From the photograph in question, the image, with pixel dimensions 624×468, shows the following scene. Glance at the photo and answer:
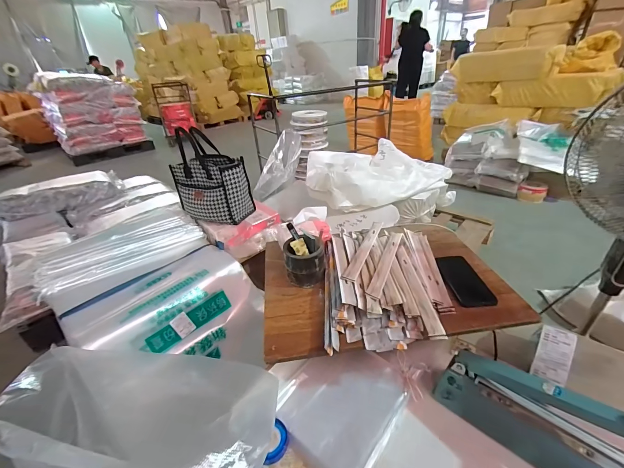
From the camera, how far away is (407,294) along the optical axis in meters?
0.592

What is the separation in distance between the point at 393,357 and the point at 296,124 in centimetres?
222.8

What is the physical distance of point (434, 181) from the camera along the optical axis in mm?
1759

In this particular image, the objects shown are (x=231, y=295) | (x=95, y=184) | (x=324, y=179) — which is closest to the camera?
(x=231, y=295)

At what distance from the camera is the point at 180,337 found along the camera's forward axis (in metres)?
0.918

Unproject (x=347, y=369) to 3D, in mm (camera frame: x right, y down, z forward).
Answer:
(78, 299, 636)

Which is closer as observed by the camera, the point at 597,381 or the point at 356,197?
the point at 597,381

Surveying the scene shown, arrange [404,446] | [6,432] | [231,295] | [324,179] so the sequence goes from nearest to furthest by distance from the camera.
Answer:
[6,432]
[404,446]
[231,295]
[324,179]

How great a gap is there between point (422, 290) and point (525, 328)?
23.5cm

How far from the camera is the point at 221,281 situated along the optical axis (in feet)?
3.336

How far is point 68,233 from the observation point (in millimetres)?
1916

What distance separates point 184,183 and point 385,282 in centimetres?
92.6

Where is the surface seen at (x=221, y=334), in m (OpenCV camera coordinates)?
(-0.304, 0.336, 0.968)

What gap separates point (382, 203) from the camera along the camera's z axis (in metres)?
1.591

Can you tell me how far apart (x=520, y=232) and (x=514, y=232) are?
3.3cm

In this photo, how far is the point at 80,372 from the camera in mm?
490

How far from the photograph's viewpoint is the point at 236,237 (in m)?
1.149

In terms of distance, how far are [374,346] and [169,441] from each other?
448 mm

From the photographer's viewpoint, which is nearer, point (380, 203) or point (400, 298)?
point (400, 298)

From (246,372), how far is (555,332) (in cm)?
59.8

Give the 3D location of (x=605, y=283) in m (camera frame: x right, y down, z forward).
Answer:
(0.735, 0.124, 0.724)

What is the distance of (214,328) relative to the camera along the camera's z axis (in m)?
0.970

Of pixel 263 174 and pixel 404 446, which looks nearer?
pixel 404 446
